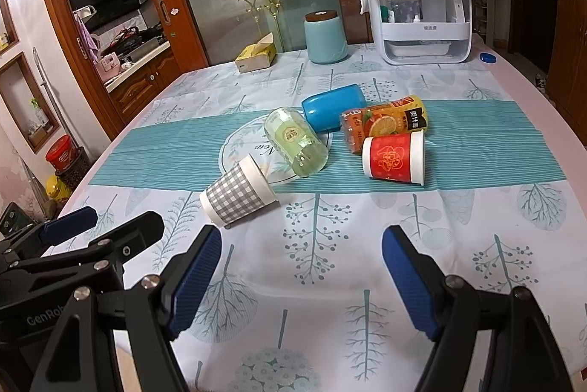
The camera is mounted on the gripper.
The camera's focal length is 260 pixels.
**Question:** Starting a slow downward pan at the top of the picture, which would a viewer see before the other: the cup or the teal canister?
(1) the teal canister
(2) the cup
**Answer:** 1

**Question:** If the camera may only move in a straight line, which of the cup or the teal canister is the shorter trip to bump?
(1) the teal canister
(2) the cup
**Answer:** 2

